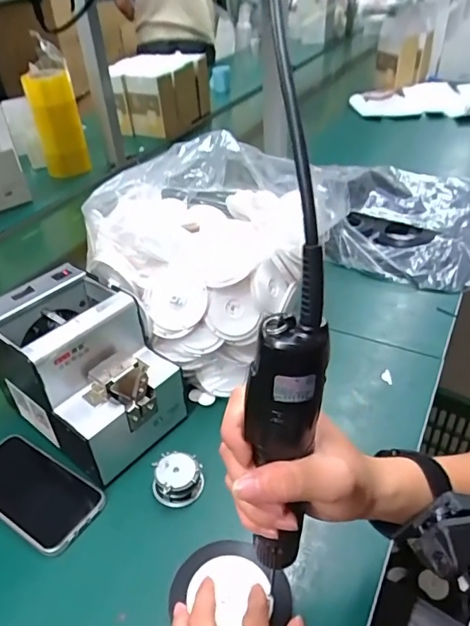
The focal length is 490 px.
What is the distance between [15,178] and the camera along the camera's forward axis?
1036 mm

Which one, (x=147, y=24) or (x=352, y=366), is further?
(x=147, y=24)

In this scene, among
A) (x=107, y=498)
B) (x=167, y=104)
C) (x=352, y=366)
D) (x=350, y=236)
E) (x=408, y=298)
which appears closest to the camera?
(x=107, y=498)

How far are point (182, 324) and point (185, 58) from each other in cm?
118.3

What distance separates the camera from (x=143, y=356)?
1.723ft

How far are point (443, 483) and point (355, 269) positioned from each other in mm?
478

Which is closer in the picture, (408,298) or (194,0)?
(408,298)

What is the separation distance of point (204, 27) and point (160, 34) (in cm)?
24.2

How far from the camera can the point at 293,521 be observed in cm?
29.6

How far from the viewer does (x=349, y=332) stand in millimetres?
670

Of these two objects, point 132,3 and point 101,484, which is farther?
point 132,3

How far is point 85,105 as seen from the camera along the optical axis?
116.8 centimetres

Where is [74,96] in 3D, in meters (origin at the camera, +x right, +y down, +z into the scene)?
(-0.379, -0.511, 1.156)

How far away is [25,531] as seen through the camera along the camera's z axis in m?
0.44

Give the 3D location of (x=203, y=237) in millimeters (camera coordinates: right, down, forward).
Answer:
(-42, -99, 646)

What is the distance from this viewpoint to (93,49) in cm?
107.1

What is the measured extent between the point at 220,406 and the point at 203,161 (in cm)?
27.6

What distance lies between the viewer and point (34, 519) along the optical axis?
1.455ft

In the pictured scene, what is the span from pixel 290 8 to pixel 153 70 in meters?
1.36

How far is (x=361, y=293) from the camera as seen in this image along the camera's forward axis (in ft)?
2.46

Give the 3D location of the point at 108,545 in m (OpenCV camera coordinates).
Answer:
(-0.115, 0.213, 0.431)

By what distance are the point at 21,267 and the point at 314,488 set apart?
0.91m

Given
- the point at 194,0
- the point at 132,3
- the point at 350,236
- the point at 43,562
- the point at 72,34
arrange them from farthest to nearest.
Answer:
1. the point at 132,3
2. the point at 194,0
3. the point at 72,34
4. the point at 350,236
5. the point at 43,562
